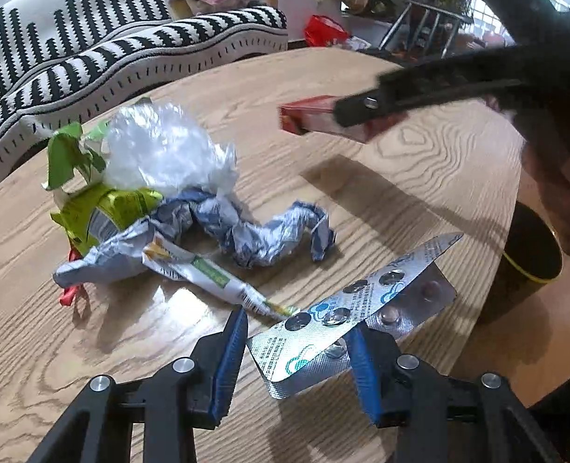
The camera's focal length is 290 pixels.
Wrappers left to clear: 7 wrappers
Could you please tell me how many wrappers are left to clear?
7 wrappers
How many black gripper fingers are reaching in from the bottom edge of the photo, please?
Two
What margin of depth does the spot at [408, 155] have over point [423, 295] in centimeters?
15.0
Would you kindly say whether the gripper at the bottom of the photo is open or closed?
Open
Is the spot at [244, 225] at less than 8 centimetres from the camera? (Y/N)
N
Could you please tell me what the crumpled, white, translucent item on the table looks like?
A crumpled plastic bag or tissue
